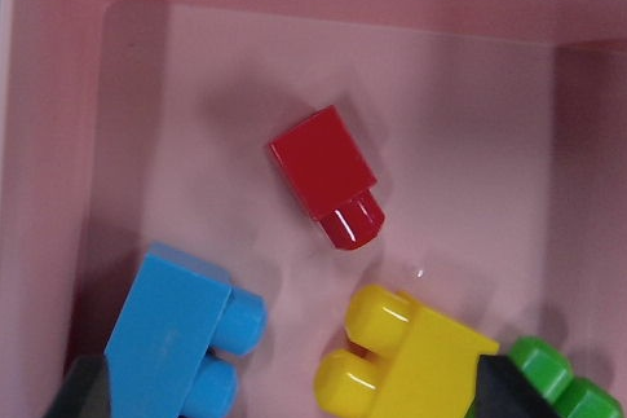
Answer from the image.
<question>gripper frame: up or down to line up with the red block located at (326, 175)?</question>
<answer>up</answer>
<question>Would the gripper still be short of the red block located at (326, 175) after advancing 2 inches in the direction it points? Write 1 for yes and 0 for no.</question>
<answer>1</answer>
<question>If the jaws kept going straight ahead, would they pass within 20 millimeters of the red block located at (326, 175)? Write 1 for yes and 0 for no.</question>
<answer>0</answer>
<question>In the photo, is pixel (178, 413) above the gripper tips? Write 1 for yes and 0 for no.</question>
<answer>0</answer>
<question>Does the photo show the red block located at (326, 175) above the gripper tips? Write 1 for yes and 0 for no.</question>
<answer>1</answer>
